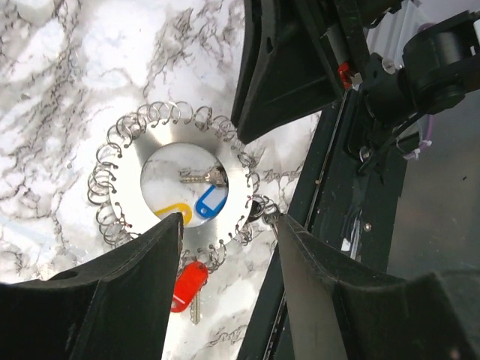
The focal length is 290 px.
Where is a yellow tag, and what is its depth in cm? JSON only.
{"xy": [187, 211], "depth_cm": 28.7}
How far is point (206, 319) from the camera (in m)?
0.272
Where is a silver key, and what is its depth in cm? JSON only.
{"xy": [215, 176], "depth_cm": 30.9}
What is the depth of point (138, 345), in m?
0.087
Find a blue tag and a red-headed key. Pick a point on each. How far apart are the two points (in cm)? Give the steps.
Blue tag: pixel (211, 202), depth ≈ 29.7 cm
Red-headed key: pixel (193, 277), depth ≈ 26.6 cm
Difference across the image ≈ 6.7 cm
Depth difference = 29.7 - 26.6 = 3.1 cm
Total distance = √(difference across the image² + depth difference²) = √(6.7² + 3.1²) = 7.4 cm
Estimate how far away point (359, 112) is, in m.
0.417
